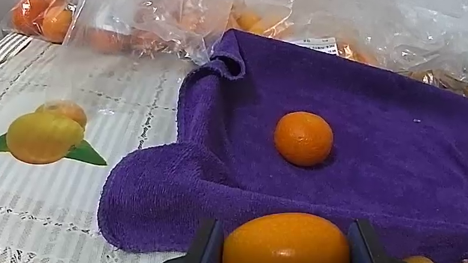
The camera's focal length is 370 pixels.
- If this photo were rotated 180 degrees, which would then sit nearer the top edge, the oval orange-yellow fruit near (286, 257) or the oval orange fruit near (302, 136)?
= the oval orange-yellow fruit
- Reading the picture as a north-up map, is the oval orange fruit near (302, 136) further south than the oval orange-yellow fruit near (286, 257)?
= no
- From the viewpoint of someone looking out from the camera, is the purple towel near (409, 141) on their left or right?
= right
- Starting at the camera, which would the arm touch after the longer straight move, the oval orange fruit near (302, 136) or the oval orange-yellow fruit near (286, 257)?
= the oval orange fruit
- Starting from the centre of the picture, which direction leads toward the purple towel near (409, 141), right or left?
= right
